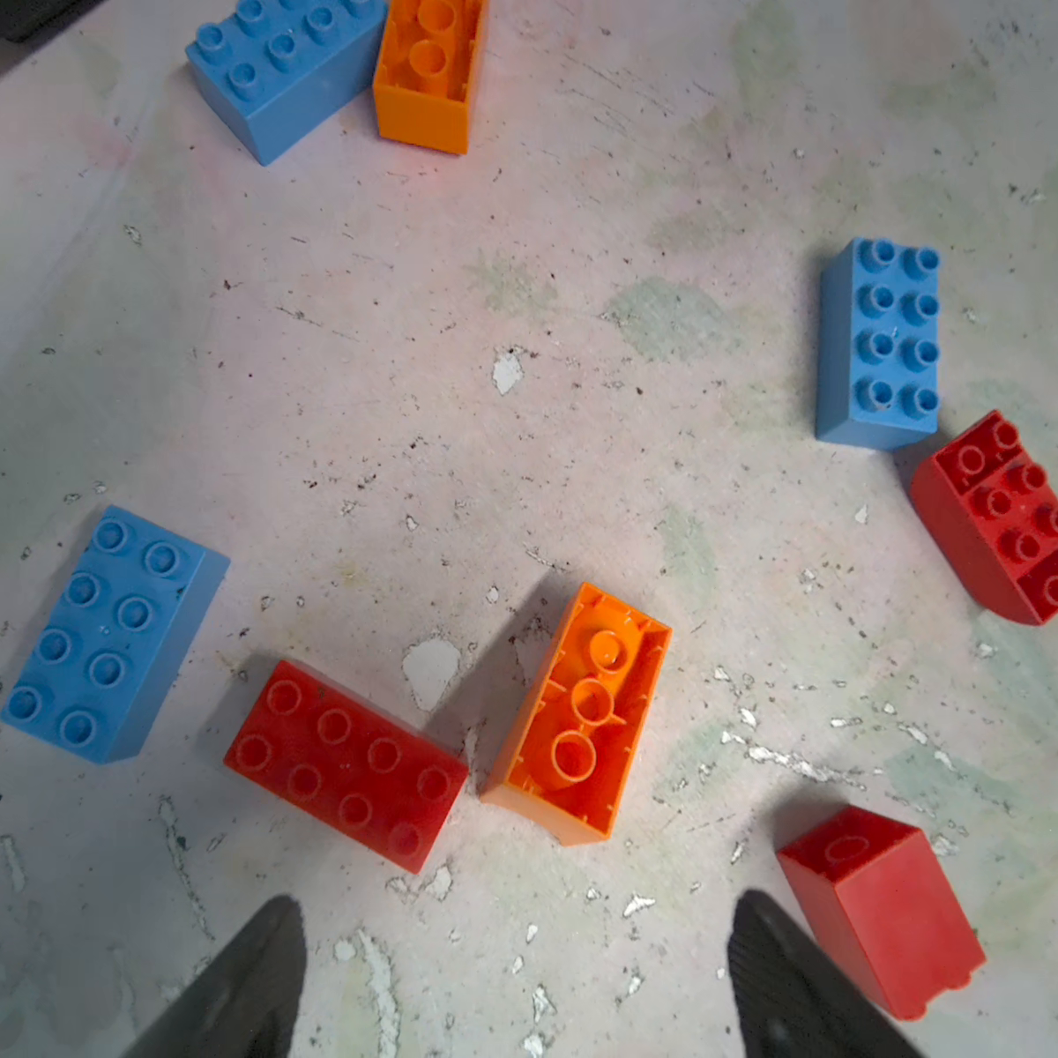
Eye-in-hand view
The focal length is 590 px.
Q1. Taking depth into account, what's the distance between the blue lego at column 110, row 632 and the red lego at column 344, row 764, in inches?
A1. 3.0 inches.

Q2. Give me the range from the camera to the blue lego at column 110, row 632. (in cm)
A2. 16.9 centimeters.

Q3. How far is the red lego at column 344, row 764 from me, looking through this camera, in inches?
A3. 6.6 inches.

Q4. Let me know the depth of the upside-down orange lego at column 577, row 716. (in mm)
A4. 168 millimeters.

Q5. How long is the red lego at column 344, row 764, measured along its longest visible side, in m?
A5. 0.063 meters.

